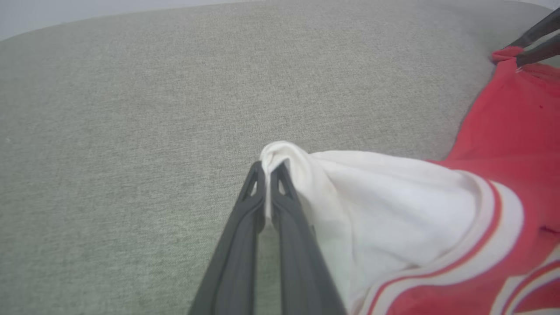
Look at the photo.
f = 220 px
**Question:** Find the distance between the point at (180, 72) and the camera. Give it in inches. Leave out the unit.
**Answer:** 8.1

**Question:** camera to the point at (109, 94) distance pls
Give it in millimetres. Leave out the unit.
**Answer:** 189

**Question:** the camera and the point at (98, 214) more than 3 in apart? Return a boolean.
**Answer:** true

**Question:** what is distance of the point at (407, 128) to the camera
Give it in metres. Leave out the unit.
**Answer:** 0.172

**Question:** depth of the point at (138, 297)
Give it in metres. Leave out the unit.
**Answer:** 0.111

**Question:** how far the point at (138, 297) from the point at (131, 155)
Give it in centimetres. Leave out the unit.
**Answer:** 9.3

